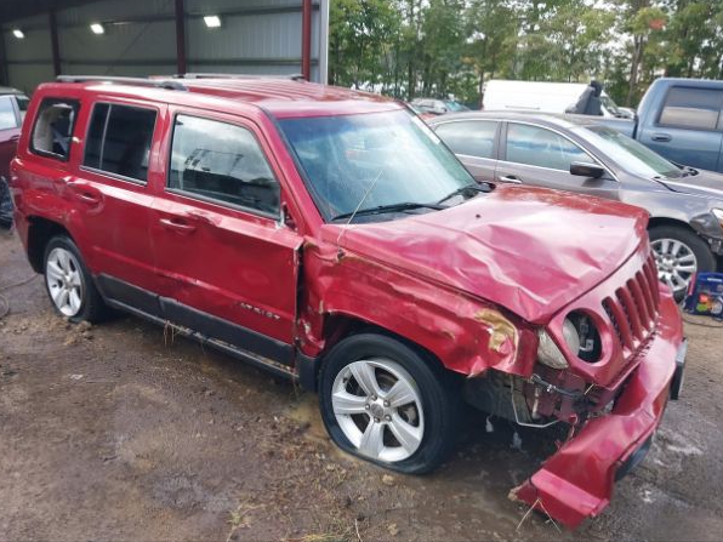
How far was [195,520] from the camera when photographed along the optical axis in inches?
113

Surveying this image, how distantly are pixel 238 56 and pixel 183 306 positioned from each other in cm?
1319

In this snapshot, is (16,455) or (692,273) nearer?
(16,455)

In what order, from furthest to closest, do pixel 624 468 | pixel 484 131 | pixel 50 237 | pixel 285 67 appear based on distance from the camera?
pixel 285 67, pixel 484 131, pixel 50 237, pixel 624 468

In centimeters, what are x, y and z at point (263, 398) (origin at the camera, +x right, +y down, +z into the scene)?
(-62, 81, 395)

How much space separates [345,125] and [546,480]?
2.24m

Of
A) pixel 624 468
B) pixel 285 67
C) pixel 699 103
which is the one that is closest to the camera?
pixel 624 468

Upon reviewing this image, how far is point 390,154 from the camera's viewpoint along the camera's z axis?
3756 millimetres

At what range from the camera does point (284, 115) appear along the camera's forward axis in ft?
11.4

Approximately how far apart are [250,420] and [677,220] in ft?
14.2

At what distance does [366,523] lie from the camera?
288 cm

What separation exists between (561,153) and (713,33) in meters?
19.3

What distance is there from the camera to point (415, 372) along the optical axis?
9.49ft

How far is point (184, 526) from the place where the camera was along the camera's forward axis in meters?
2.83

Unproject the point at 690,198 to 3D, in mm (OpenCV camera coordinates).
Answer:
(3008, -665, 5662)

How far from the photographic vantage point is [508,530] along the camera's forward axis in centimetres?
285

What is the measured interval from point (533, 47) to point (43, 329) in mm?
24824

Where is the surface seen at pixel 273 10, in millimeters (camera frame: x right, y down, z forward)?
(-2056, -6094, 14392)

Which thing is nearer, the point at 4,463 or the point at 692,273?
the point at 4,463

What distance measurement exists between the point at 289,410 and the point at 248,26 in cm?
1344

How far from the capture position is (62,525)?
9.27 ft

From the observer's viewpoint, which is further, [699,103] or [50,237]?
[699,103]

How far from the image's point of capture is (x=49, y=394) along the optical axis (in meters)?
3.95
